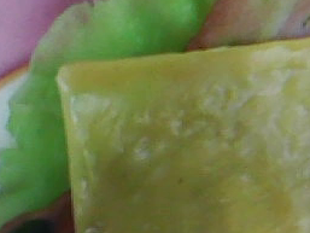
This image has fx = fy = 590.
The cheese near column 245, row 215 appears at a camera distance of 13.1 cm.
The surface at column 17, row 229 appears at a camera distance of 11.3 cm.
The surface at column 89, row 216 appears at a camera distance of 12.4 cm.
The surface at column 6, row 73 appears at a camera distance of 15.2 cm.
